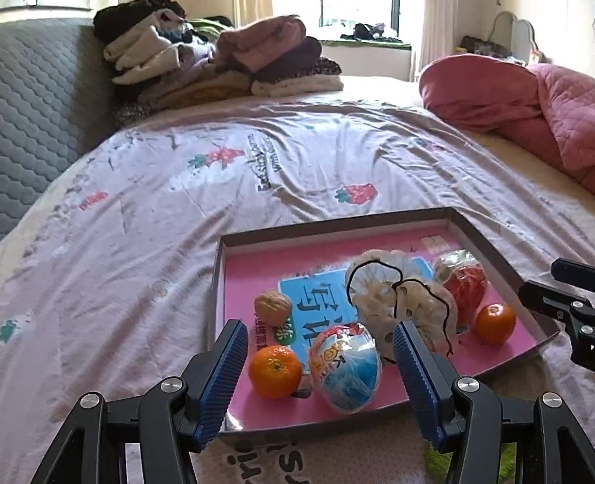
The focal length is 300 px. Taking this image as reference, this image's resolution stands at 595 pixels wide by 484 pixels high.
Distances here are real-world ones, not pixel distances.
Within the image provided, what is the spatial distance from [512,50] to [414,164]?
10.681ft

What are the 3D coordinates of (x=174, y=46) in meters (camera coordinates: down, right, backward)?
(-0.780, -0.513, -0.944)

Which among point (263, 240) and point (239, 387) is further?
point (263, 240)

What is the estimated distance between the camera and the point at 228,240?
1.129ft

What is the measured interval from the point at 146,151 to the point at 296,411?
0.67m

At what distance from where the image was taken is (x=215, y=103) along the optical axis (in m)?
1.07

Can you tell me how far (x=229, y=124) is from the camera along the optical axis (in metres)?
0.73

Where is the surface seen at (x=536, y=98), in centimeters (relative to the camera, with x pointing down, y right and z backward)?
(-43.3, 69.0, -59.4)

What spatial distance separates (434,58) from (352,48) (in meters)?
0.82

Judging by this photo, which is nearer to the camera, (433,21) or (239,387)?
(239,387)

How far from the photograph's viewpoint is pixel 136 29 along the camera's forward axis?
89.2 centimetres

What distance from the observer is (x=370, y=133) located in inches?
25.01

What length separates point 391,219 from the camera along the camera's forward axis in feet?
1.19

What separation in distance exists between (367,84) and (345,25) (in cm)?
190.9

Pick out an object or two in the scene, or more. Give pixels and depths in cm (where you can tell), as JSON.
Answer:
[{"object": "mandarin", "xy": [276, 372], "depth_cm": 19.9}, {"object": "shallow box", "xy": [455, 237], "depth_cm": 34.8}, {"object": "walnut", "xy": [273, 307], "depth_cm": 25.7}, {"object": "red packet", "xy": [466, 282], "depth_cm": 23.3}, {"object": "wrapped egg-shaped toy", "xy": [346, 369], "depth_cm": 17.3}, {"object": "grey headboard", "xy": [4, 120]}]

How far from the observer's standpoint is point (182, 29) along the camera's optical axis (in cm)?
104.7

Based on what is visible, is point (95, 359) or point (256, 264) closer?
point (95, 359)

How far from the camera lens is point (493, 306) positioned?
0.22 m
